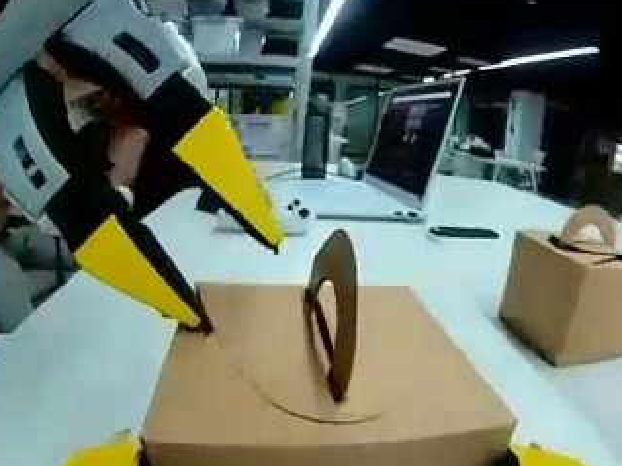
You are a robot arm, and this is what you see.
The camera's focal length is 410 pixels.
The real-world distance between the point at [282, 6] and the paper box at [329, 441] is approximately 402.8 centimeters.
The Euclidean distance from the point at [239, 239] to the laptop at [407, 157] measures 41.4 centimeters.
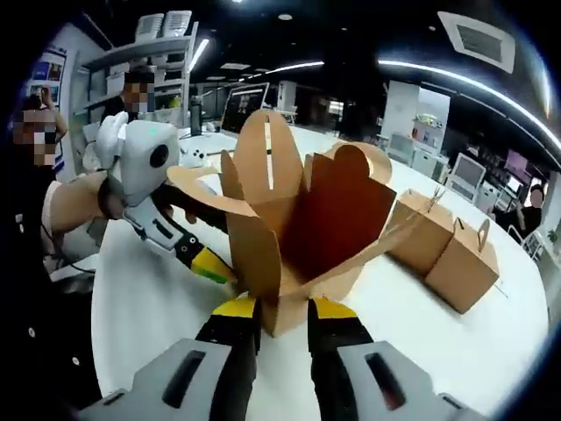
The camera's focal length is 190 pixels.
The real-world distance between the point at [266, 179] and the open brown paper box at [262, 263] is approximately 8.4 centimeters.
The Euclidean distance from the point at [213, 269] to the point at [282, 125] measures 14.2 centimeters.
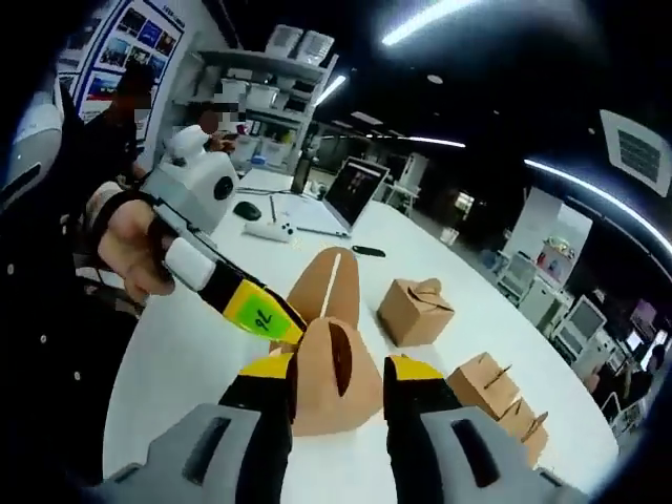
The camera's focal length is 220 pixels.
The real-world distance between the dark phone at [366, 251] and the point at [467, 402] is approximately 51.2 centimeters.
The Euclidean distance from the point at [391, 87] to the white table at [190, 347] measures 435.5 centimeters.
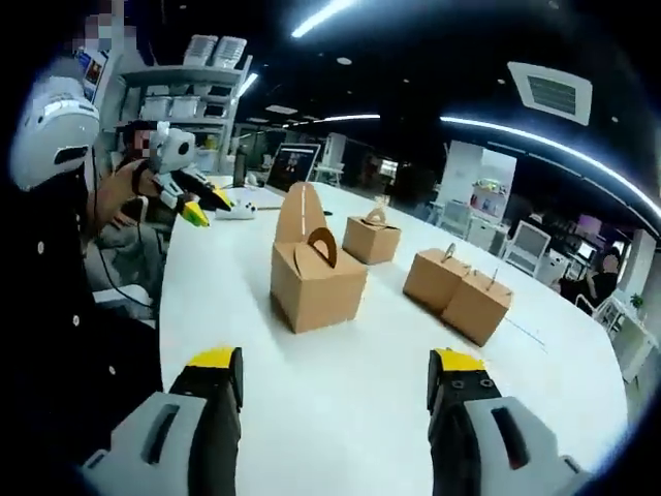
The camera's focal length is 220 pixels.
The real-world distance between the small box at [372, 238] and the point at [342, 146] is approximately 584.0 centimeters.
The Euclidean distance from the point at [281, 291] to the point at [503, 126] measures 443.5 centimeters.
